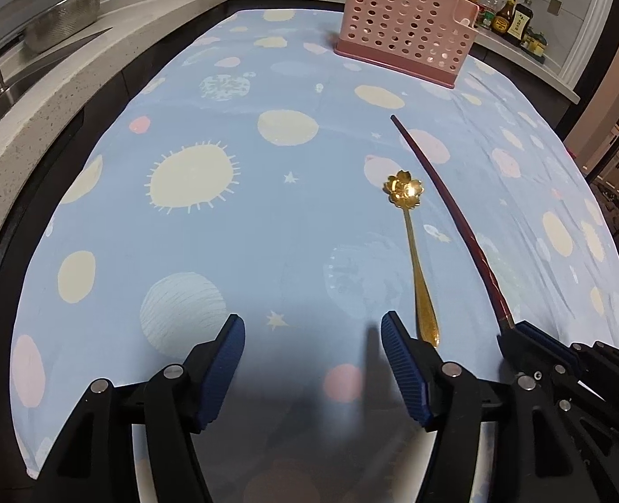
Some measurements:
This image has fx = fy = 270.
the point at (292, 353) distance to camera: 124 mm
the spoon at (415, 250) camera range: 159 mm
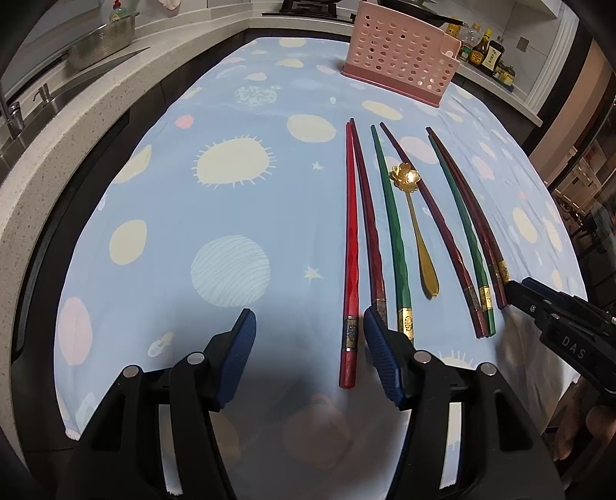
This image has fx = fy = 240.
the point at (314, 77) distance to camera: 284 mm
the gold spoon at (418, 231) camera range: 166 mm
